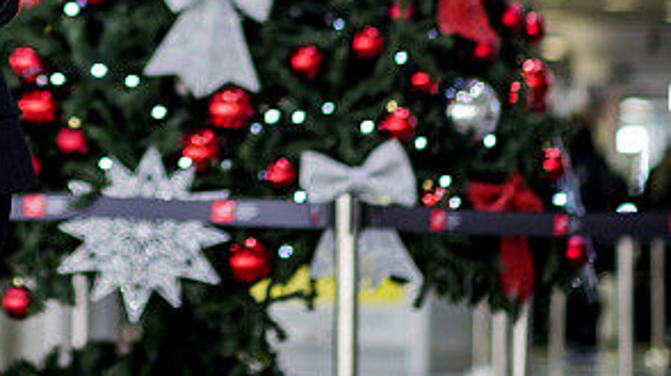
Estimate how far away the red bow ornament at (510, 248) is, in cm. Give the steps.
Edges: (479, 182), (525, 303)
Physical size ≈ 34.7 cm
Size in the image = √((525 − 479)² + (303 − 182)²) = 129 px
Focal length ≈ 2940 px
Depth = focal length × physical size ÷ size in the image = 2940 × 34.7 ÷ 129 = 790.8 cm
